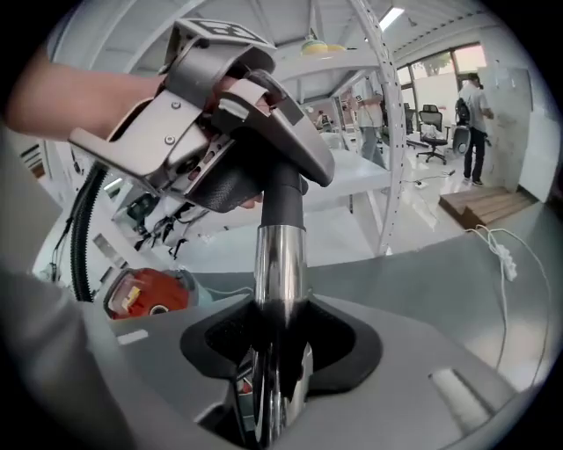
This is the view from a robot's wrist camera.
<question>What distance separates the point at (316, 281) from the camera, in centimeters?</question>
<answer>about 55 cm</answer>
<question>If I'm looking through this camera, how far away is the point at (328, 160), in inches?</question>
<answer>about 4 in</answer>
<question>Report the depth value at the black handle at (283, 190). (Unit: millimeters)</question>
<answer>about 93 mm</answer>
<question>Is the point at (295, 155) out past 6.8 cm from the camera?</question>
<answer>yep</answer>
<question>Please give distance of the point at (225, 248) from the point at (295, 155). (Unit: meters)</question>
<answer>about 1.27 m</answer>
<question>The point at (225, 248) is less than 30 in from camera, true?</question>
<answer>nope</answer>
